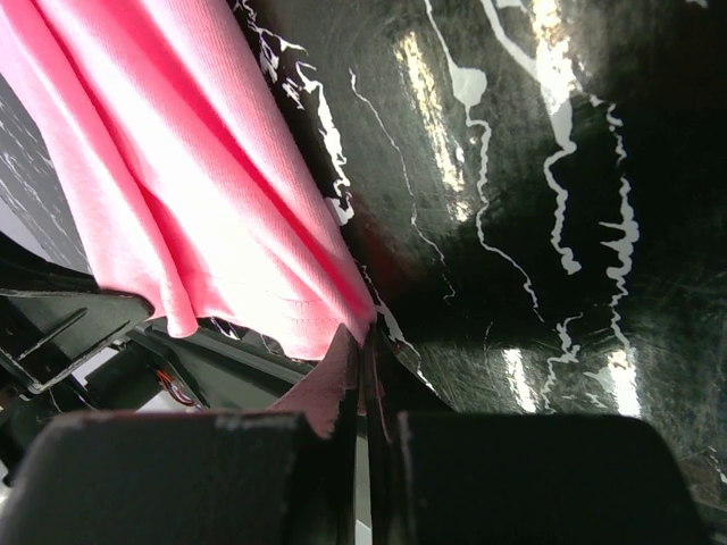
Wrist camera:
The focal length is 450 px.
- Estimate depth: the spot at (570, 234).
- 0.082 meters
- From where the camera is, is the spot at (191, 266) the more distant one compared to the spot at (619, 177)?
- Yes
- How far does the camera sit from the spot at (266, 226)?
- 0.125 meters
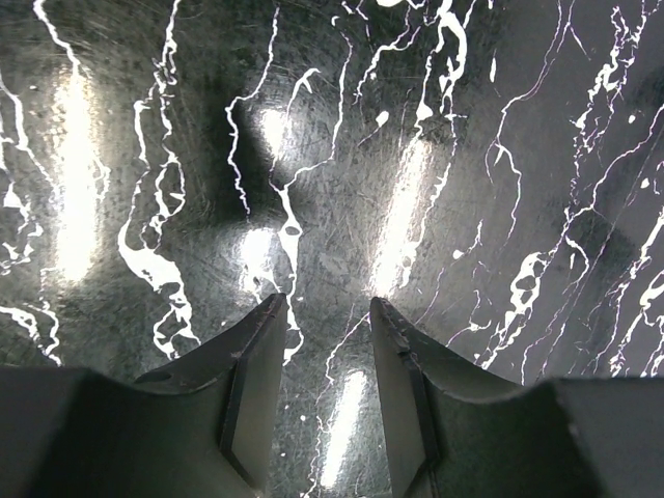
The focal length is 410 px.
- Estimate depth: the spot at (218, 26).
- 0.148 meters
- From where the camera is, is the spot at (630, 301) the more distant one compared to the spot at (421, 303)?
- Yes
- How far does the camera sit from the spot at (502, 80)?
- 0.193 meters
